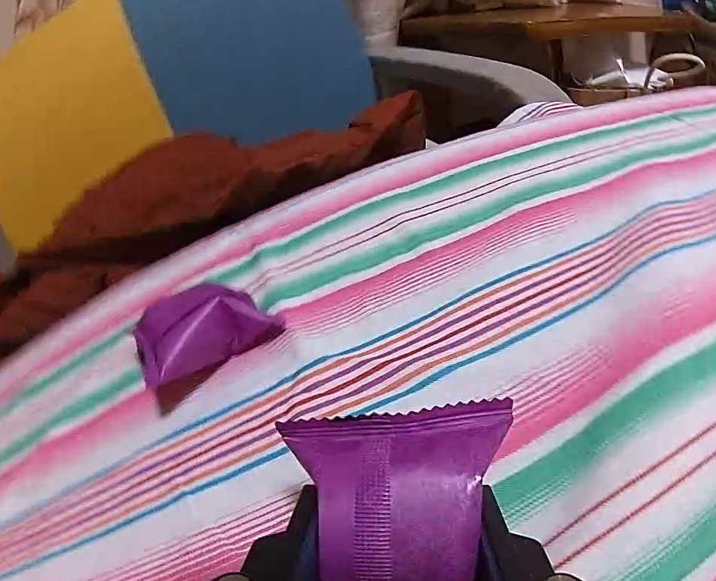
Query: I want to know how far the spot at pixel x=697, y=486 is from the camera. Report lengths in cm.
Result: about 9.5cm
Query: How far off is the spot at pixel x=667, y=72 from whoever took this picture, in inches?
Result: about 26.9in
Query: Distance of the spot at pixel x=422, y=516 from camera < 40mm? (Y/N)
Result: N
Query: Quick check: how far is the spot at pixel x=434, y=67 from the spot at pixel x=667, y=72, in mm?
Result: about 501mm
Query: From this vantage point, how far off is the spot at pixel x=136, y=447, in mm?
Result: about 171mm
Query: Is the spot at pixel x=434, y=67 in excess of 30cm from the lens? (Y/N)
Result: Y
